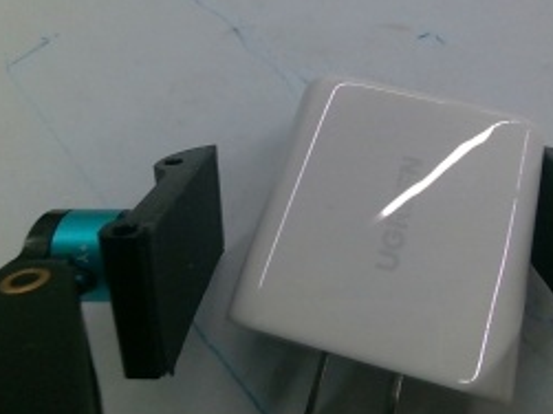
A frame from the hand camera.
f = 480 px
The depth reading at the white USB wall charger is 0.077 meters.
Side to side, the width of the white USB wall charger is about 0.044 meters.
